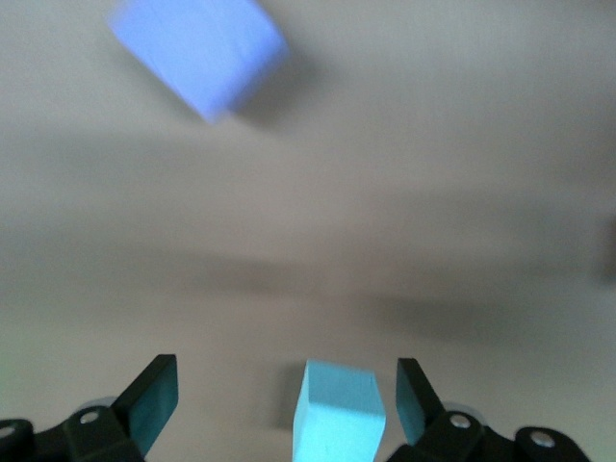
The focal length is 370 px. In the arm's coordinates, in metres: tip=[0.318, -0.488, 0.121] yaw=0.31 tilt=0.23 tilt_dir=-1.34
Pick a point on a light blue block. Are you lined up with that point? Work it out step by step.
Light blue block: pixel (213, 50)
Going straight down, the gripper lands at: (300, 264)
Error right in the picture ≈ -0.036 m
Error up in the picture ≈ 0.140 m
Picture right, in the arm's axes = (cos(yaw), sin(yaw)) = (cos(0.31), sin(0.31)) = (0.952, 0.305)
Picture up, in the arm's axes = (-sin(yaw), cos(yaw)) = (-0.305, 0.952)
Move = error right · picture right + error up · picture up = -0.036 · (0.952, 0.305) + 0.140 · (-0.305, 0.952) = (-0.077, 0.122) m
Goal = tip + move = (0.318, -0.488) + (-0.077, 0.122) = (0.241, -0.366) m
Distance to move = √((-0.077)² + 0.122²) = 0.144 m
Lined up (within 0.02 m)? 0.144 ≥ 0.02, so no
